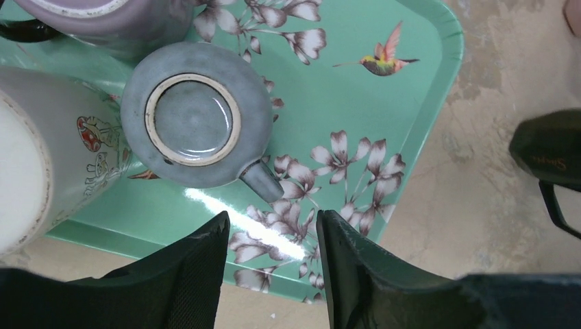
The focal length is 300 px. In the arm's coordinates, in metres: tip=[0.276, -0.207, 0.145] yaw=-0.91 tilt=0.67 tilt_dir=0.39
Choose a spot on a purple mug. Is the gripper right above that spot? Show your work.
Purple mug: pixel (127, 27)
Going straight down, the gripper lands at: (265, 187)
Offset right in the picture ≈ -0.076 m
Offset up in the picture ≈ 0.097 m
Picture right, in the arm's axes = (cos(yaw), sin(yaw)) = (cos(-0.91), sin(-0.91)) = (0.614, -0.790)
Picture up, in the arm's axes = (-sin(yaw), cos(yaw)) = (0.790, 0.614)
Move = offset right × picture right + offset up × picture up = -0.076 × (0.614, -0.790) + 0.097 × (0.790, 0.614) = (0.030, 0.120) m
New position = tip + move = (0.276, -0.207) + (0.030, 0.120) = (0.306, -0.087) m
Length of the move = √(0.030² + 0.120²) = 0.124 m
Lined up (within 0.02 m)? 0.124 ≥ 0.02, so no
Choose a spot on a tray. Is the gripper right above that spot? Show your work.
Tray: pixel (353, 114)
Going straight down, the gripper lands at: (265, 187)
Offset right in the picture ≈ 0.091 m
Offset up in the picture ≈ 0.050 m
Picture right, in the arm's axes = (cos(yaw), sin(yaw)) = (cos(-0.91), sin(-0.91)) = (0.614, -0.790)
Picture up, in the arm's axes = (-sin(yaw), cos(yaw)) = (0.790, 0.614)
Move = offset right × picture right + offset up × picture up = 0.091 × (0.614, -0.790) + 0.050 × (0.790, 0.614) = (0.095, -0.041) m
New position = tip + move = (0.276, -0.207) + (0.095, -0.041) = (0.371, -0.248) m
Length of the move = √(0.095² + (-0.041)²) = 0.103 m
Lined up (within 0.02 m)? 0.103 ≥ 0.02, so no
